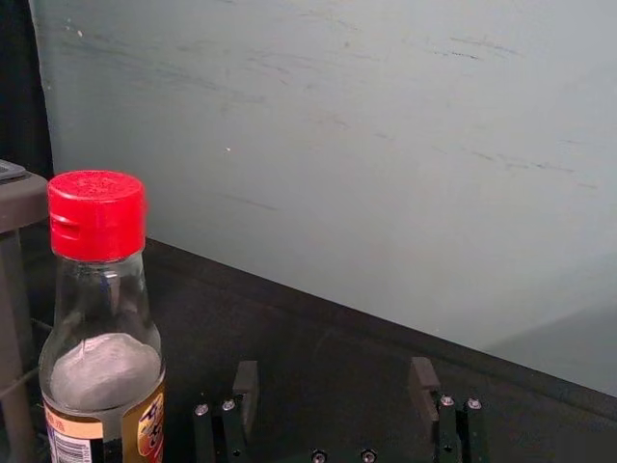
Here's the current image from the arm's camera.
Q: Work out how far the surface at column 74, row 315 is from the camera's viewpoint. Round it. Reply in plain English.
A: 14 cm from the camera.
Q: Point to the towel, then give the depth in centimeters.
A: I'd need a view that shows the towel, and this one doesn't.
